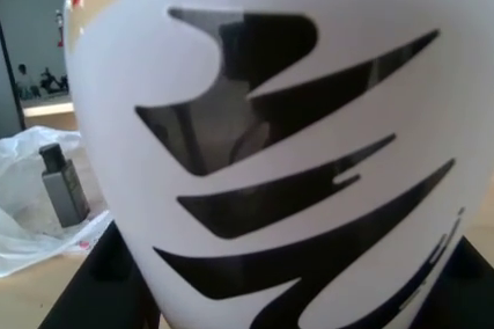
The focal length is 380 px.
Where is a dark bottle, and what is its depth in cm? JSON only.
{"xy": [59, 176], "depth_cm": 61.8}
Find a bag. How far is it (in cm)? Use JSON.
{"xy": [16, 236], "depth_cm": 60.6}
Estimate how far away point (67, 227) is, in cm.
64.6
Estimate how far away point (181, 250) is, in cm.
6.3
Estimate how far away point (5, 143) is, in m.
0.665
